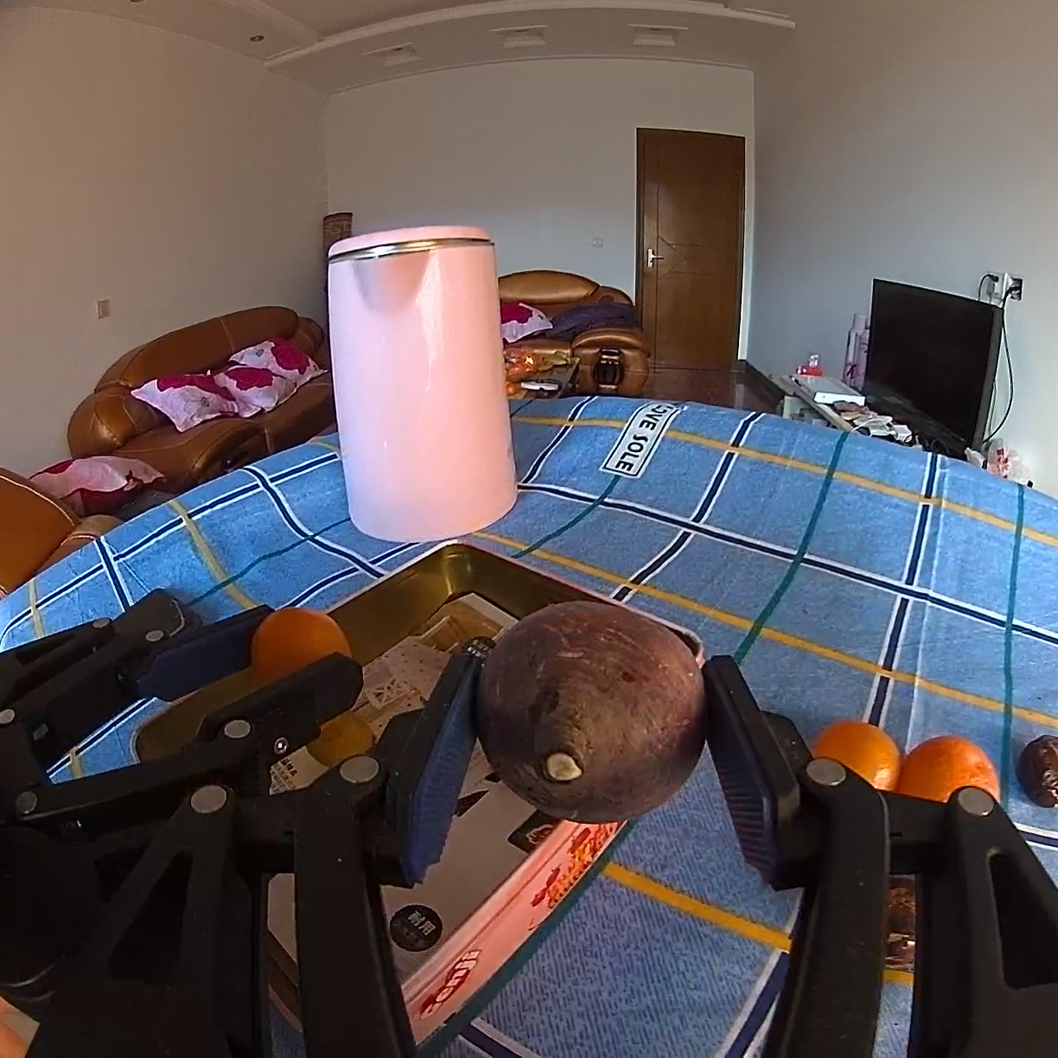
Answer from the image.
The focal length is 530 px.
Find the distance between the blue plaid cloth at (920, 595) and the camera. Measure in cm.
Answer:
28.8 cm
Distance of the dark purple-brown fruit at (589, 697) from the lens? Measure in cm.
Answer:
9.2 cm
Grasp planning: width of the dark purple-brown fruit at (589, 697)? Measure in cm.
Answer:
4.5 cm
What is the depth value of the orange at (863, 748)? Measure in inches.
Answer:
6.7 in
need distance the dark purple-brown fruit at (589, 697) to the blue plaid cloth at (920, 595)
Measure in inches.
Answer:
11.4 in
